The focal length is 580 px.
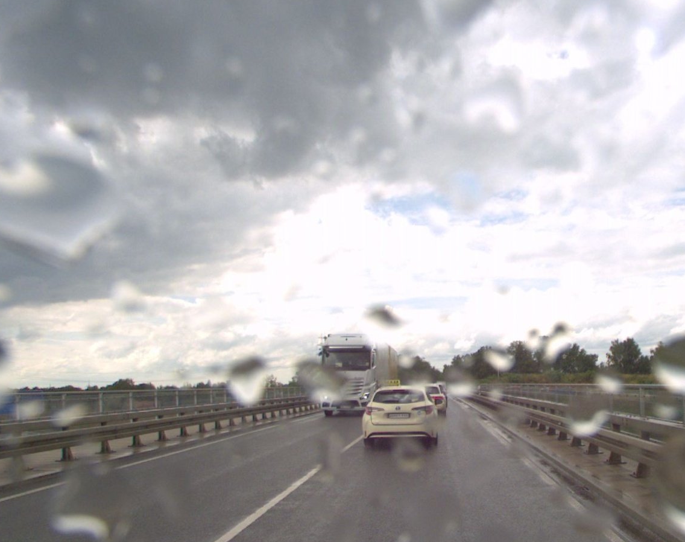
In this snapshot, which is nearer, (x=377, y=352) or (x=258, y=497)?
(x=258, y=497)

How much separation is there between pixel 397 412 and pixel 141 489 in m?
5.76

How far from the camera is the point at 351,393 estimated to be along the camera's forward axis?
92.4 feet

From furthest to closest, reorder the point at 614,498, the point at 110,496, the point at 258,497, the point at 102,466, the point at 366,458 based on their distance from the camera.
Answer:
the point at 366,458
the point at 102,466
the point at 110,496
the point at 258,497
the point at 614,498

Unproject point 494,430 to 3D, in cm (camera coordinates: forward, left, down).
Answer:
(1650, -455, 463)

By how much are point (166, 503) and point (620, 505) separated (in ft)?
18.2

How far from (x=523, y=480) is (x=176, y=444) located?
9.49 metres

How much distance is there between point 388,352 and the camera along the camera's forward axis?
35.7 m

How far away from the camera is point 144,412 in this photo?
14819 mm

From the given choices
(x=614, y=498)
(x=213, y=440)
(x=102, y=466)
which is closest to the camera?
(x=614, y=498)

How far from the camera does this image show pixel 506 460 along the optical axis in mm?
10056

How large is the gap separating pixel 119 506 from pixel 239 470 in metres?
2.97

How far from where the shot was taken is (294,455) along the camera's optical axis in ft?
39.2

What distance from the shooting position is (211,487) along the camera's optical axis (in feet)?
28.0

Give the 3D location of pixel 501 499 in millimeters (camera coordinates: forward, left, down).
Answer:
(6836, -2002, 2813)

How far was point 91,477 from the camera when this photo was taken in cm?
983

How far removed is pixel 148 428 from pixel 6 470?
4.03 m

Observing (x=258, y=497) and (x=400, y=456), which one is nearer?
(x=258, y=497)

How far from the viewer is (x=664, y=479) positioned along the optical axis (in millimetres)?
6956

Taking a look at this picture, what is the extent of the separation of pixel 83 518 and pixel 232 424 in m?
14.2

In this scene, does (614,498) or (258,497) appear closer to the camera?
(614,498)

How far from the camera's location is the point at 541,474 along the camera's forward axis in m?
8.34

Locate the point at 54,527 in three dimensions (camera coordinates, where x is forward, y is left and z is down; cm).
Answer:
(634, 302, 270)
